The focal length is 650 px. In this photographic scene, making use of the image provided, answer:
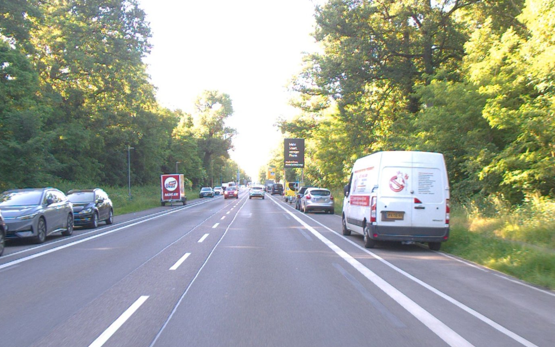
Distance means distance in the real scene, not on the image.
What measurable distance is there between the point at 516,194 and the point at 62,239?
720 inches

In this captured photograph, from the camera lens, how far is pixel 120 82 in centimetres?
5425

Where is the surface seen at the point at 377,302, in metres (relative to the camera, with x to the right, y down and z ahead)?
(1.35, 1.66, 8.75)

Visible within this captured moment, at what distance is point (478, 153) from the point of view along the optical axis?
96.1 feet

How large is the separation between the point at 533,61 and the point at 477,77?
8720 mm

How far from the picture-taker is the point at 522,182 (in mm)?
25657

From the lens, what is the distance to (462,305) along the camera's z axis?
8.68 metres

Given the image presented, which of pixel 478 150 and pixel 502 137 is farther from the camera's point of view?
pixel 502 137

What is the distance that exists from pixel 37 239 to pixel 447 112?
62.6 feet

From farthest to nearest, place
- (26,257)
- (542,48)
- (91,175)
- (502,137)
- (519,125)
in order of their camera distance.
(91,175), (542,48), (502,137), (519,125), (26,257)

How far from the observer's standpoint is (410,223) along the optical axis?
16.3 metres

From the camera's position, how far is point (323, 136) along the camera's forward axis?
74118 millimetres

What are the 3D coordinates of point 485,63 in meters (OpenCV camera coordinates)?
(9.64, -4.83, 30.20)

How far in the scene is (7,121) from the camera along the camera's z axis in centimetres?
3773

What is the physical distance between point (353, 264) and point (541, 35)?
1143 inches

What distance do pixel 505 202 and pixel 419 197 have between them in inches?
393

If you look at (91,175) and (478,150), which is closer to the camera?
(478,150)

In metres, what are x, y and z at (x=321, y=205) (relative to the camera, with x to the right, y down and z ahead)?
(2.54, 1.76, 37.76)

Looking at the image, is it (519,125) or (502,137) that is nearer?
(519,125)

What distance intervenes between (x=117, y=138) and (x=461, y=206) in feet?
145

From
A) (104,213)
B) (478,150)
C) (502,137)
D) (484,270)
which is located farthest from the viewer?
(502,137)

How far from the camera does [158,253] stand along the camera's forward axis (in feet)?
49.2

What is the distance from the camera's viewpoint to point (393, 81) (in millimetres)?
47508
